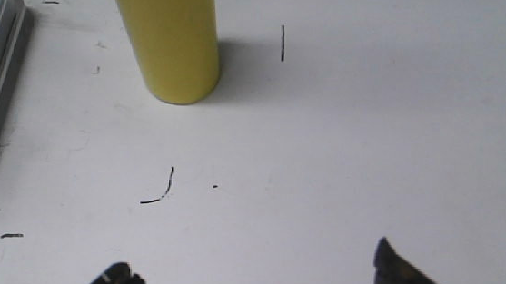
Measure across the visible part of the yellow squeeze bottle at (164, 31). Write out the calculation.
Real size ≈ 5.8 cm
Opposite edges: (128, 34), (216, 27)
Size in the image = √((216 − 128)² + (34 − 27)²) = 88 px
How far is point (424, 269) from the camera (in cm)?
31.7
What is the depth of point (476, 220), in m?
0.33
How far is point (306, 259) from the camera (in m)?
0.32
